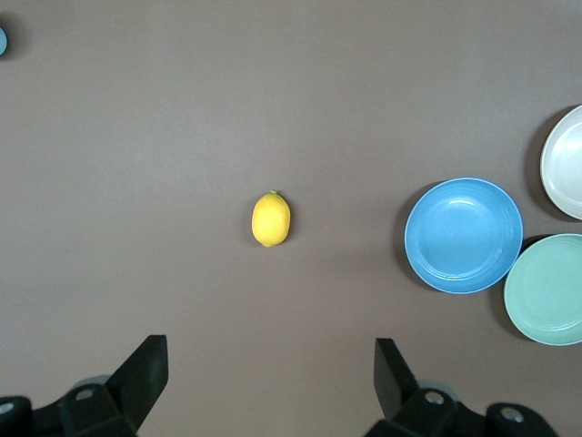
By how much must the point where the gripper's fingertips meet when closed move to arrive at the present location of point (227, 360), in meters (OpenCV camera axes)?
(-0.113, 0.197, 0.494)

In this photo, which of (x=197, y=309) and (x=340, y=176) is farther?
(x=197, y=309)

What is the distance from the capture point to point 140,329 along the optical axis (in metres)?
0.66

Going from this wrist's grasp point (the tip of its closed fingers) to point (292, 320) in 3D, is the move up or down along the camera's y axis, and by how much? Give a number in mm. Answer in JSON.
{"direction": "down", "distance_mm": 116}

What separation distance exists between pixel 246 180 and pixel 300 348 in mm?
321

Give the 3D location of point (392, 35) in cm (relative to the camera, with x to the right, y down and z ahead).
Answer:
(16.2, -30.7, 57.6)

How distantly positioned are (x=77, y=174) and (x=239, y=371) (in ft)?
1.52

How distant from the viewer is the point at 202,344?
656mm

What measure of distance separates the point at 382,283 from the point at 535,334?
0.28 m

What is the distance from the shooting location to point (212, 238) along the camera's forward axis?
2.065 ft

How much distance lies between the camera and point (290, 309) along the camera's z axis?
64.2 cm

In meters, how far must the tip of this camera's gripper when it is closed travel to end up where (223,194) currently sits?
0.48

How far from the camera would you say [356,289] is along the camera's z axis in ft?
2.08

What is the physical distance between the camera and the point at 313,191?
61.4cm

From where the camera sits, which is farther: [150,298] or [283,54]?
[150,298]

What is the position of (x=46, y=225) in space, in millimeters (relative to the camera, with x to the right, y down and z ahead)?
(-449, 5, 635)

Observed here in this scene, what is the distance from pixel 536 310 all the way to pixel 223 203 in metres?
0.58

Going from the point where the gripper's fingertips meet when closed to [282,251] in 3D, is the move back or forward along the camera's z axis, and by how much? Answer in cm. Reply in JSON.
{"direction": "forward", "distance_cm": 46.5}

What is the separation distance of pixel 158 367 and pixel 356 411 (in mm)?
624

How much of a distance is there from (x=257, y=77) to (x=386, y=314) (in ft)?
1.55

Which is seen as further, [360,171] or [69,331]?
[69,331]

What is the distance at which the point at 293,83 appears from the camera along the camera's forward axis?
591 mm

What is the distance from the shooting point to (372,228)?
0.62 m

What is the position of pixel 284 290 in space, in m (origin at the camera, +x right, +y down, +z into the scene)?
(-0.017, 0.124, 0.638)

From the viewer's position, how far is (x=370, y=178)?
0.61 meters
